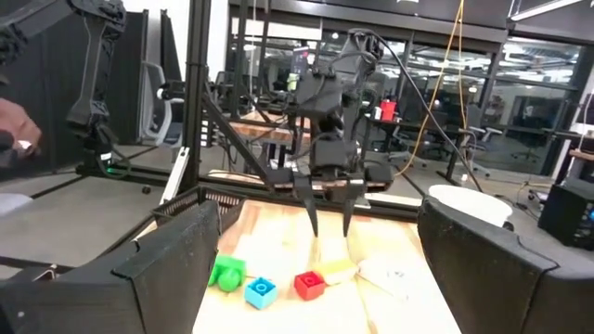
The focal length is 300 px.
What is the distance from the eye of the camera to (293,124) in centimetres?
178.7

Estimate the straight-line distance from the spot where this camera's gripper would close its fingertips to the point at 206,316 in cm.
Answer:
33.1

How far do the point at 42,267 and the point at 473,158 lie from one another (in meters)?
5.368

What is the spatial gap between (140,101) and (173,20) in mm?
1013

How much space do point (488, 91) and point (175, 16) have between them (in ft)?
14.065

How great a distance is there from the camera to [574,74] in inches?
166.55

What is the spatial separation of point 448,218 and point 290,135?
1628mm

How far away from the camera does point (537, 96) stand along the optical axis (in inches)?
171.56

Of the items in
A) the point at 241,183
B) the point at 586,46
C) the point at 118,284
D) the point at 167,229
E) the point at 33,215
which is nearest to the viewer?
the point at 118,284

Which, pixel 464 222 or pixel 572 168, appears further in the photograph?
pixel 572 168

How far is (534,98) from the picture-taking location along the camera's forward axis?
4.366 meters

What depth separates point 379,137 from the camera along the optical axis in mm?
4349

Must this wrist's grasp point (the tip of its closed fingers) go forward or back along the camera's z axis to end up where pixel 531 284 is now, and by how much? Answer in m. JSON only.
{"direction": "back", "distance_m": 0.049}

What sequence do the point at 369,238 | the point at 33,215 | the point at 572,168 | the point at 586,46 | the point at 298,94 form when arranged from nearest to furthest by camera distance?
the point at 298,94 → the point at 369,238 → the point at 33,215 → the point at 572,168 → the point at 586,46

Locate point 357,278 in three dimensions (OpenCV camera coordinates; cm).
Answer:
(10.1, 18.6, 48.5)

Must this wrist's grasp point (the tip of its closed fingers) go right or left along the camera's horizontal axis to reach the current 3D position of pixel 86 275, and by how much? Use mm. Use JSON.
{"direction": "left", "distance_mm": 51}

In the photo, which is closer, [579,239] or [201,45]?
[201,45]

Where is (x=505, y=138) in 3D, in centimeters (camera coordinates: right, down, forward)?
(322.2, -38.4, 457.4)

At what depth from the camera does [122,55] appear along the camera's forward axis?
3379 mm

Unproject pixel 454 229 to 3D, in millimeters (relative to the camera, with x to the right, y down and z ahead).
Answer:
(44, 18, 83)

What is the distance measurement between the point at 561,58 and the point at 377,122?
2927 mm

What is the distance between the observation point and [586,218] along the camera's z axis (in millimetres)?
2548

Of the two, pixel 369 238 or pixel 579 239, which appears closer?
pixel 369 238

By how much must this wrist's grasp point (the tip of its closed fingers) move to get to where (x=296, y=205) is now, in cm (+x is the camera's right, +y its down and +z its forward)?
(-0.7, 8.3, 62.5)

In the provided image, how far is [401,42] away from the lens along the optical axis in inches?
163.48

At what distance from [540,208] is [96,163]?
426.7cm

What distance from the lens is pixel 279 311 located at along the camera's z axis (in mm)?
392
